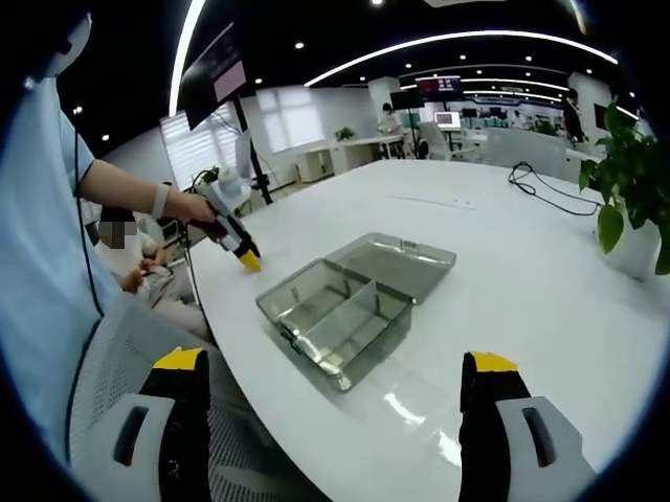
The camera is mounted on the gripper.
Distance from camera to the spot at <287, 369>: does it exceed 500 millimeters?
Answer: No.
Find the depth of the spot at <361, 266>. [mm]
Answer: ~318 millimeters.
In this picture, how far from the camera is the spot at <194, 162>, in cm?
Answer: ~364.9 centimeters.
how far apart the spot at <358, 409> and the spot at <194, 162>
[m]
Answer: ~5.041 meters.
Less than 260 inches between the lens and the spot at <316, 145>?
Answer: Yes.
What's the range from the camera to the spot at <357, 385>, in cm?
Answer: ~19.0 centimeters.
